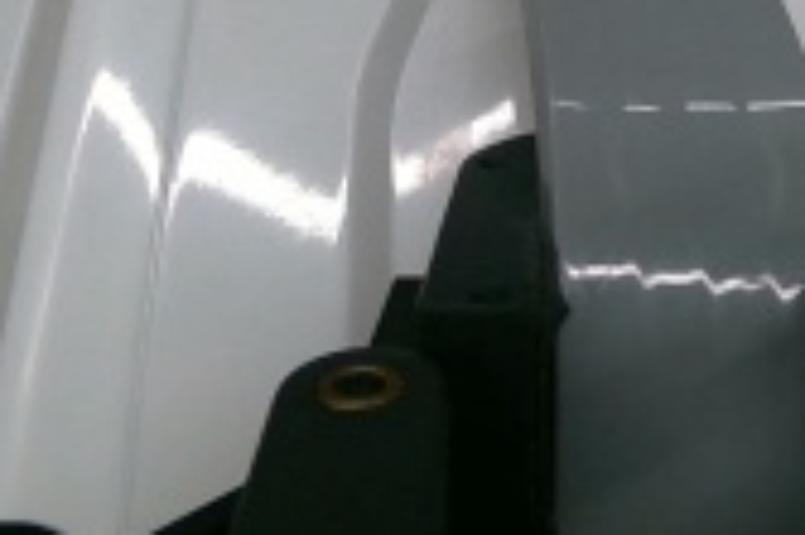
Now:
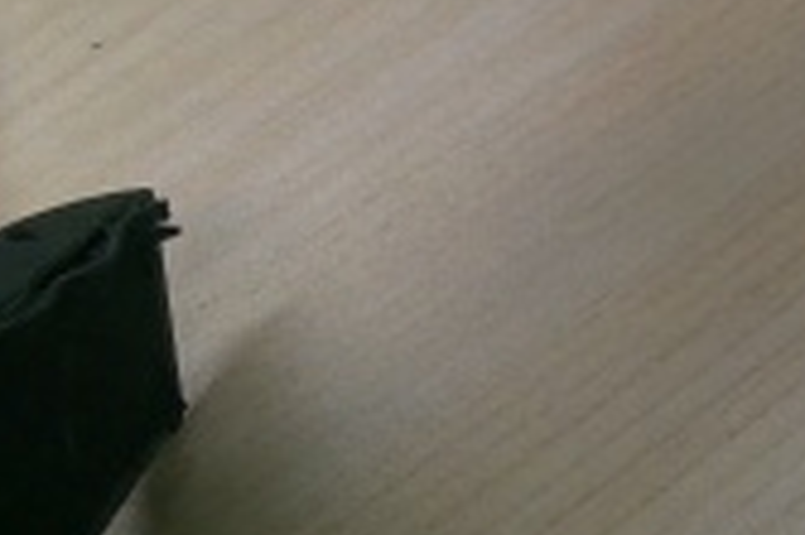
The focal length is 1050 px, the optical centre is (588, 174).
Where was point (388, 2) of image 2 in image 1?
out of view
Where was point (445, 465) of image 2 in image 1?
out of view
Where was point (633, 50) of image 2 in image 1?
out of view
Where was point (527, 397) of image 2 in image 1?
out of view
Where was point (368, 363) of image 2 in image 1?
out of view
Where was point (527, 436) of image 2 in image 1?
out of view
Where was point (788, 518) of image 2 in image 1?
out of view
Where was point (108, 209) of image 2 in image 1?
on the gripper
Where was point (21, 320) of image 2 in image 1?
on the gripper
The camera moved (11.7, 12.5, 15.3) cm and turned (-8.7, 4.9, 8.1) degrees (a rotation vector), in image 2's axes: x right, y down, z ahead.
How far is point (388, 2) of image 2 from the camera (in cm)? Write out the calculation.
In image 1: out of view, so can't triangulate
Depth by eye ≈ 11.8 cm
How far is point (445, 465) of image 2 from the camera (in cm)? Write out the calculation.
In image 1: out of view, so can't triangulate
Depth by eye ≈ 9.7 cm
